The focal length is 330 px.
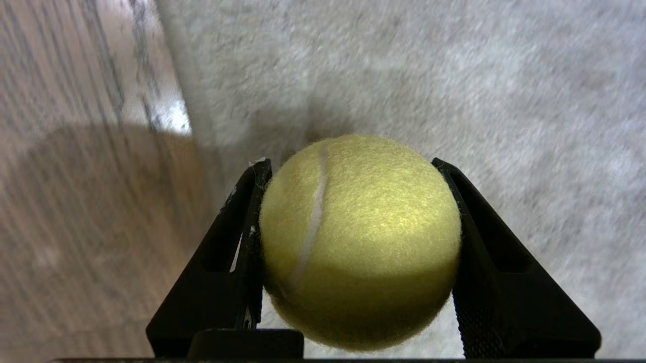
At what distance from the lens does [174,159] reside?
18.8 centimetres

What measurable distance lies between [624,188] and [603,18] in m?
0.14

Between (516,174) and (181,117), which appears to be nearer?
(181,117)

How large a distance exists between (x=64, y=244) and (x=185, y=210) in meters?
0.07

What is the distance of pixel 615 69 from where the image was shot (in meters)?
0.23

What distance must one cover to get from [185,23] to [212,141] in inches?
2.42

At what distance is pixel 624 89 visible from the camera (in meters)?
0.24

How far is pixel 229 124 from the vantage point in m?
0.19

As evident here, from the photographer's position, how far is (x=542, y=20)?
0.21m

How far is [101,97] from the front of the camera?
0.563ft

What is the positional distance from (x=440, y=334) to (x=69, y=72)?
31.5cm

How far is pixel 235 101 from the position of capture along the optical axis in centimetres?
18.4

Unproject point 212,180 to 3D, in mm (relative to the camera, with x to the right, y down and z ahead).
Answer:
(-66, -2, 197)

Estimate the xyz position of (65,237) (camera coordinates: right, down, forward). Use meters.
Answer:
(-0.151, 0.031, 0.192)

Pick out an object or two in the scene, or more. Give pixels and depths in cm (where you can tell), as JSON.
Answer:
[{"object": "tennis ball", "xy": [358, 242]}, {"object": "rug", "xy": [454, 75], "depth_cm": 20.7}]

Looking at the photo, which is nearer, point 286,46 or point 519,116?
point 286,46

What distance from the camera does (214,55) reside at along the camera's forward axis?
174 mm

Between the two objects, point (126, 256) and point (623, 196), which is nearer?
point (126, 256)
